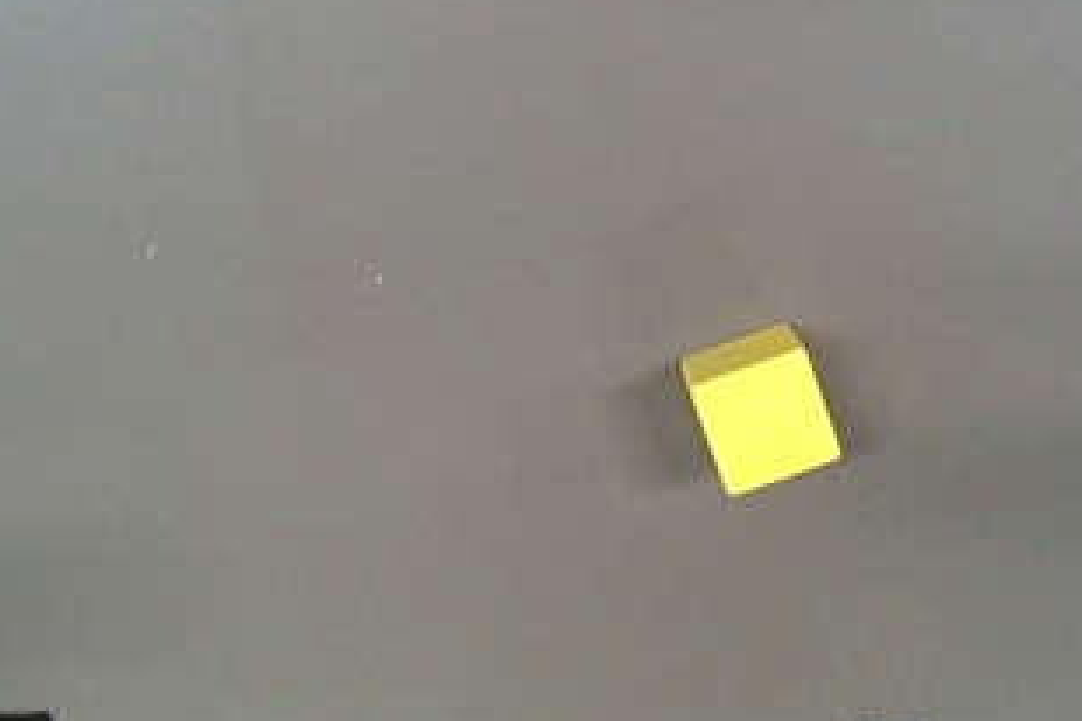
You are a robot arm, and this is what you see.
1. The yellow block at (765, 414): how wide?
Roughly 4.8cm.
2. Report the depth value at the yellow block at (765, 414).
Roughly 54.7cm.
